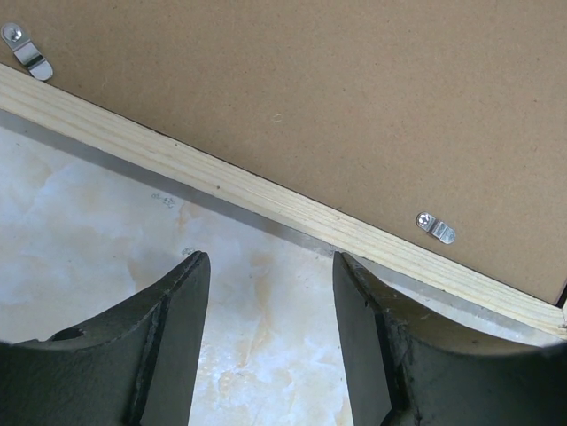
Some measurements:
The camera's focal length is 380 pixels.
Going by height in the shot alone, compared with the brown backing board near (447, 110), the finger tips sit lower.
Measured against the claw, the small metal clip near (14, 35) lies left.
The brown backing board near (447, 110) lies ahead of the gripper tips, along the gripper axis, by 7.5 cm.
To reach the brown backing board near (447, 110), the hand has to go right.
